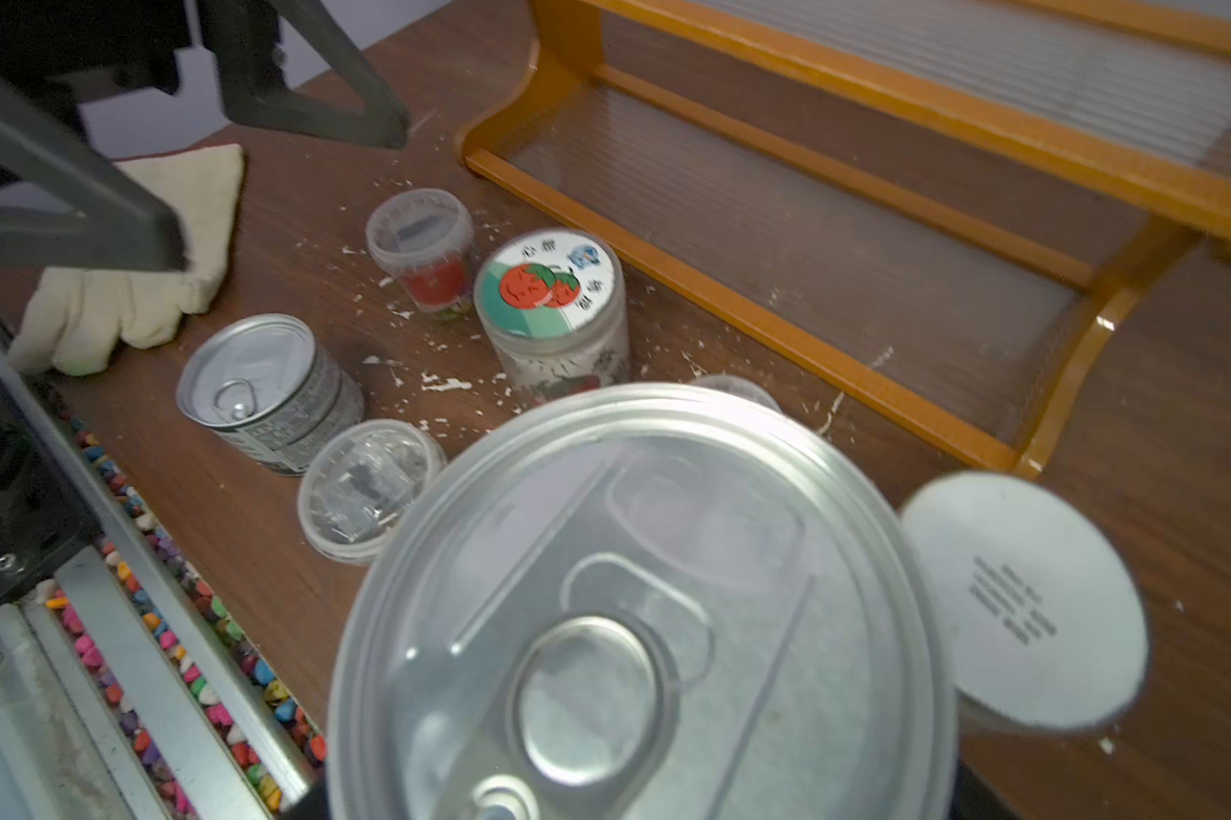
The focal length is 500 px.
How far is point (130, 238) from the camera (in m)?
0.12
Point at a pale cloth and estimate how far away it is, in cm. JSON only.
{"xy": [91, 308], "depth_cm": 37.6}
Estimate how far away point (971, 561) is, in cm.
18.3
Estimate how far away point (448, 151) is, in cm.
48.6
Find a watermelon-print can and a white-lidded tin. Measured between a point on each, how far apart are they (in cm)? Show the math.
Watermelon-print can: pixel (553, 277), depth ≈ 27.8 cm
White-lidded tin: pixel (265, 389), depth ≈ 27.8 cm
Offset across the image ≈ 17.1 cm
Depth offset = 27.8 − 27.8 = 0.0 cm
Straight-line distance = √(offset across the image² + depth offset²) = √(17.1² + 0.0²) = 17.1 cm
